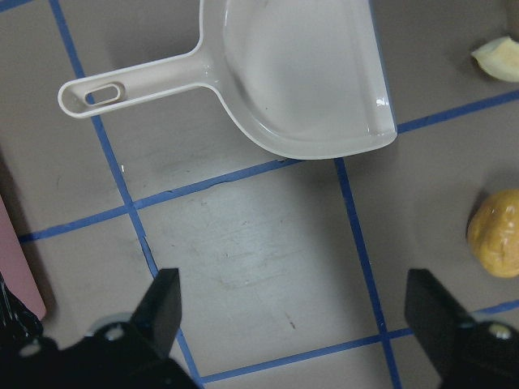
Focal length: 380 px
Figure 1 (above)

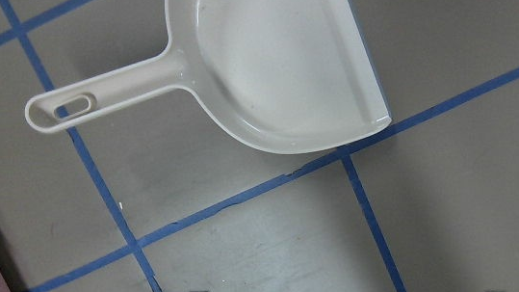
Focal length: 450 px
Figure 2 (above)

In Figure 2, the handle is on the left.
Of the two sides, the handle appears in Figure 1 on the left.
